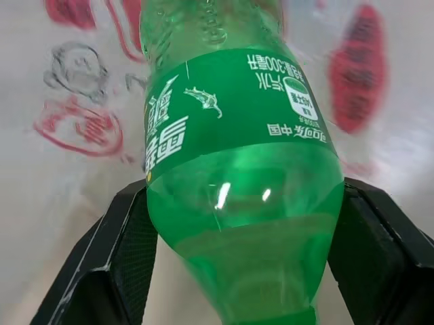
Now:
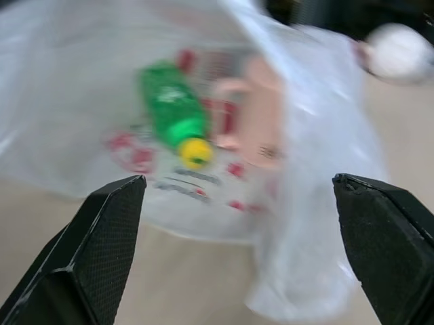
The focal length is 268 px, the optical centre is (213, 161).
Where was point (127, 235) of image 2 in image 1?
on the gripper
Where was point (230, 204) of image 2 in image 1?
hidden
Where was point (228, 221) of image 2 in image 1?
hidden
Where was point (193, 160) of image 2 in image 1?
hidden
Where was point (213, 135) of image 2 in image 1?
hidden
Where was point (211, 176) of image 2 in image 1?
hidden
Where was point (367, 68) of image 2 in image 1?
out of view
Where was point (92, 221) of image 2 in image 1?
on the gripper
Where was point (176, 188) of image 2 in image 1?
hidden
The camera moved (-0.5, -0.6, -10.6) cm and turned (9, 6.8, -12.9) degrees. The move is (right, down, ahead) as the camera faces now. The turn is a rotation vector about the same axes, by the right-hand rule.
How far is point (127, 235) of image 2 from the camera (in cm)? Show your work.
Same point in image 1: it moves with the camera, so can't triangulate
Estimated depth ~ 8.2 cm
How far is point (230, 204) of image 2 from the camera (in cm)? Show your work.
Same point in image 1: hidden, so can't triangulate
Estimated depth ~ 24.8 cm
